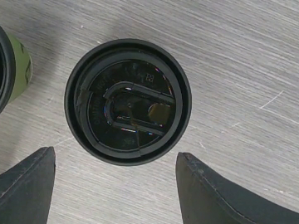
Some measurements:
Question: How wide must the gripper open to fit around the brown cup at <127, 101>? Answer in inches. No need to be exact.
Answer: 3 in

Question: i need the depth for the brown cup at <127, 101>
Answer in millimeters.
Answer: 216 mm

